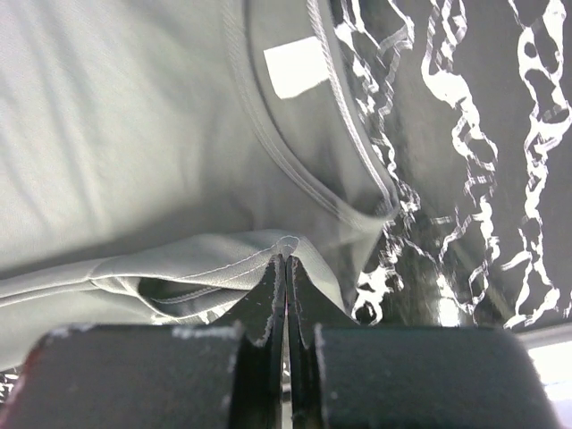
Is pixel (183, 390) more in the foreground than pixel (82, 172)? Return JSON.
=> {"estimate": true}
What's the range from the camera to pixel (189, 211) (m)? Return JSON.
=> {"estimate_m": 0.242}
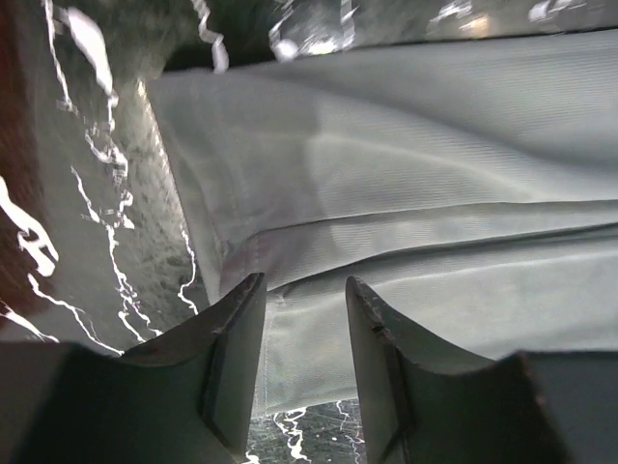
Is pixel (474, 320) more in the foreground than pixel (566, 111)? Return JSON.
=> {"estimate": false}
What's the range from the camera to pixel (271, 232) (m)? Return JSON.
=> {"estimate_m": 0.182}
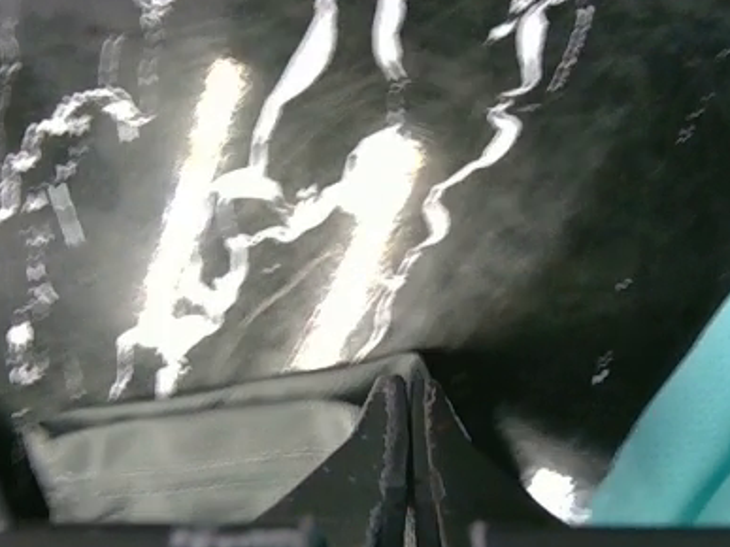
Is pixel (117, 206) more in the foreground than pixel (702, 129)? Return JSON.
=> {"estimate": false}
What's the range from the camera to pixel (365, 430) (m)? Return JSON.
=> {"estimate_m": 0.111}
